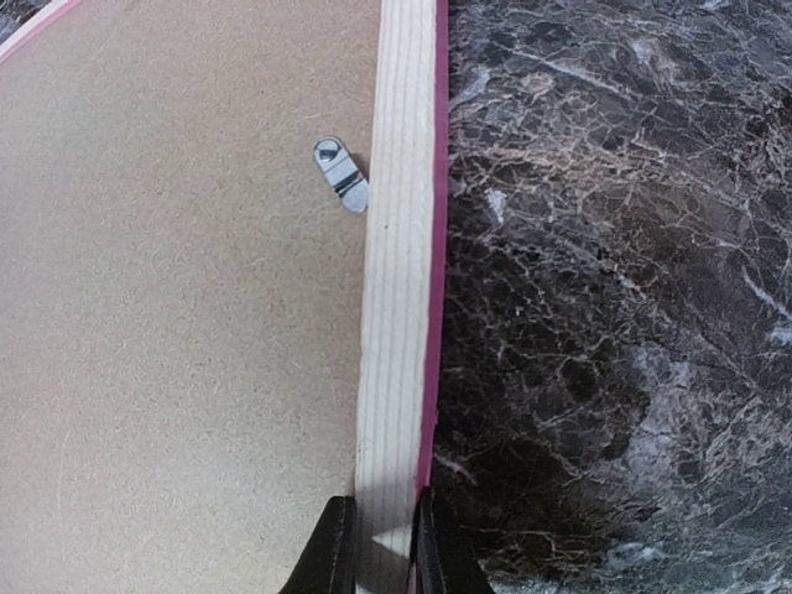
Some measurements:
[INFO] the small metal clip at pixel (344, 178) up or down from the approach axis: up
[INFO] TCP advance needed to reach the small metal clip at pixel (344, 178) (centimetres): 4.6
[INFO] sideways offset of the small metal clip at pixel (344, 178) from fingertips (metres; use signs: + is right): -0.011
